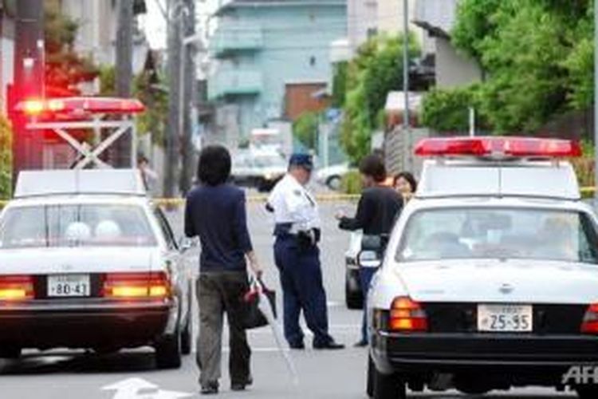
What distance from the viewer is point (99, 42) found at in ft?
225

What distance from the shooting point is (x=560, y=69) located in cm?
4134

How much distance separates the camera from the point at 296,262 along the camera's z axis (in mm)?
19984

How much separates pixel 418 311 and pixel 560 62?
86.8 feet

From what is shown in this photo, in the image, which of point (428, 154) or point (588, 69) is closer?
point (428, 154)

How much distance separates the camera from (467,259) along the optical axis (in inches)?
558

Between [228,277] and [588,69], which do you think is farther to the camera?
[588,69]

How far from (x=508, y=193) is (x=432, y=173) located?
0.77 metres

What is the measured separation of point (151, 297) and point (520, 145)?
353 centimetres

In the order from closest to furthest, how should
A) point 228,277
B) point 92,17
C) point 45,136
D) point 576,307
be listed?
point 576,307
point 228,277
point 45,136
point 92,17

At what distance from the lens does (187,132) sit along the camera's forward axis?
78438 millimetres

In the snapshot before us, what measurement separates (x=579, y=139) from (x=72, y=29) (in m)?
12.3

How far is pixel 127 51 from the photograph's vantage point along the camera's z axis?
4400 centimetres

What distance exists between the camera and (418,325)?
1351 centimetres

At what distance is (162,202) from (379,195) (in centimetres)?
2574

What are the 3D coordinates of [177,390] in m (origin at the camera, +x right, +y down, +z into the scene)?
(-0.95, 1.49, 16.36)

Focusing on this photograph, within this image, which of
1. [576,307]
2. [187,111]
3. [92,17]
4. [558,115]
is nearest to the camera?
[576,307]

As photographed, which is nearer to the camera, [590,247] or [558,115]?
[590,247]

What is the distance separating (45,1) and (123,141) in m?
11.2

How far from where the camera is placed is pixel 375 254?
18797 millimetres

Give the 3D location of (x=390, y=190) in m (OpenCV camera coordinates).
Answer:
(0.86, -0.09, 19.88)

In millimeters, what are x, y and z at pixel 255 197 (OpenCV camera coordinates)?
(-1349, -62, 65188)

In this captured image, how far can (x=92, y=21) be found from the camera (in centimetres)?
6600
